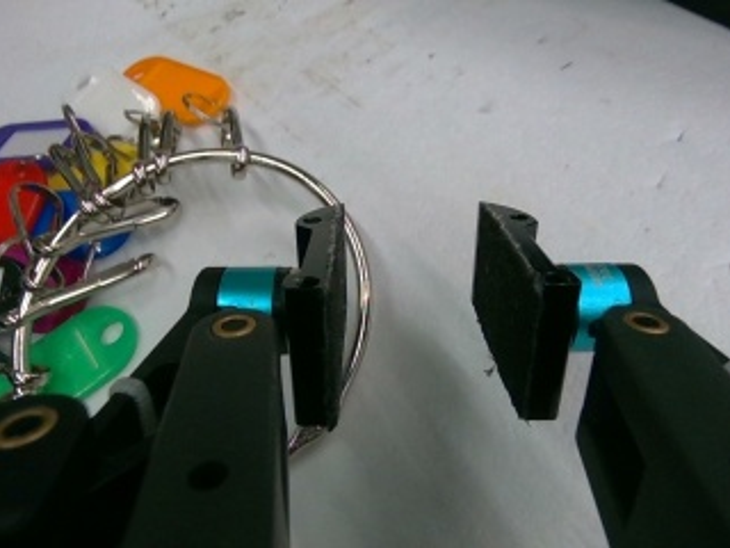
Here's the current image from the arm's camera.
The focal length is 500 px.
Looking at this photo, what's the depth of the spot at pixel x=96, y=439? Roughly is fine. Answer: ~2 inches
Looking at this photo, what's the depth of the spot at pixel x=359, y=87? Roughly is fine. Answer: ~7 inches
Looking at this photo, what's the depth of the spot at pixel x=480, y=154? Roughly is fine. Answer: ~6 inches
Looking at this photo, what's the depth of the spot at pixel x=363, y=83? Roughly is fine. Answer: ~7 inches
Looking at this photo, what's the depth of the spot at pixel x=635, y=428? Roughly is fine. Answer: ~2 inches
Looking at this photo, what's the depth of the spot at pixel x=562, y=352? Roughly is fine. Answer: ~3 inches
